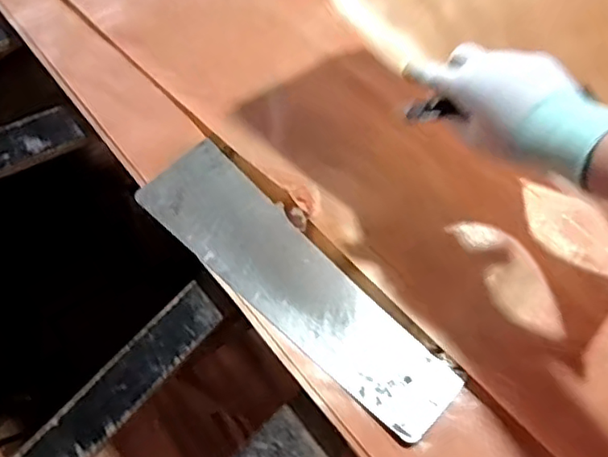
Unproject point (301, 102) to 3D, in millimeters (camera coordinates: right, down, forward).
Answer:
(-3, -146, 716)

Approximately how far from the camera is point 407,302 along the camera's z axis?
59.4 cm

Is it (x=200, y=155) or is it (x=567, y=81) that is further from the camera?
(x=200, y=155)

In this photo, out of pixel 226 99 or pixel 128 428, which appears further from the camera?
pixel 128 428

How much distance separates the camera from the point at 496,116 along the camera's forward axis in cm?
45.8

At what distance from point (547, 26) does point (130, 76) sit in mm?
462

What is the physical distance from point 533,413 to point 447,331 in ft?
0.34

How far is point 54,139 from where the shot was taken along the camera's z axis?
72.0 centimetres

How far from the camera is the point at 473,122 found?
1.569 ft

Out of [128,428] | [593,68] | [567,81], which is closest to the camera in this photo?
[567,81]

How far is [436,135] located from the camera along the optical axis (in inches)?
26.79

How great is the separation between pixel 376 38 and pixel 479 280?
255mm

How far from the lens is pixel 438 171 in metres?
0.67

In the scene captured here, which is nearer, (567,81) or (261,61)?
(567,81)

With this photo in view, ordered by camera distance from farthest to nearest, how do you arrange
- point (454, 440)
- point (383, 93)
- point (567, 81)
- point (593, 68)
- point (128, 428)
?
point (128, 428)
point (383, 93)
point (593, 68)
point (454, 440)
point (567, 81)

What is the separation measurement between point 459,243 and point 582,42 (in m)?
0.23

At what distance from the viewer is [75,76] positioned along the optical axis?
734 millimetres

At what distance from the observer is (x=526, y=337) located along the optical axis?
0.58 m

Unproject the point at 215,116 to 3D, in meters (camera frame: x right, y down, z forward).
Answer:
(-0.101, -0.128, 0.702)

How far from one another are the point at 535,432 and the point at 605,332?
4.99 inches

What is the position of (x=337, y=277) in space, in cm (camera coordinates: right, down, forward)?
(3.4, 5.0, 61.7)

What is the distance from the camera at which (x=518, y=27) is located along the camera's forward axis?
0.60 meters

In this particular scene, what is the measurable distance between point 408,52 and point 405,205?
0.17 m
